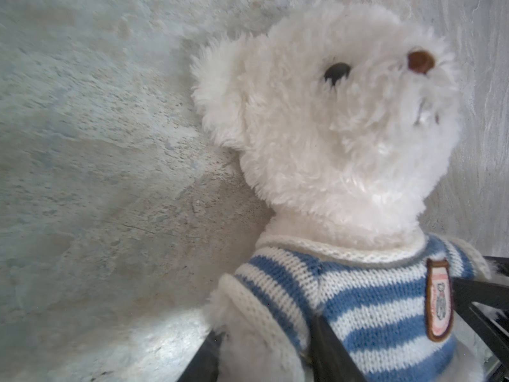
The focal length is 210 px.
Test item: indicate whether the shield-shaped badge at column 438, row 299 is located left or right of the gripper.
=> right
Looking down the gripper's axis, how far ahead of the tips is the shield-shaped badge at column 438, row 299 (cm)?
=> 1.0
Give me the depth of the striped shirt at column 371, row 301. Give it in cm.
=> 8.8
can u tell if the striped shirt at column 371, row 301 is left or right of gripper
=> right
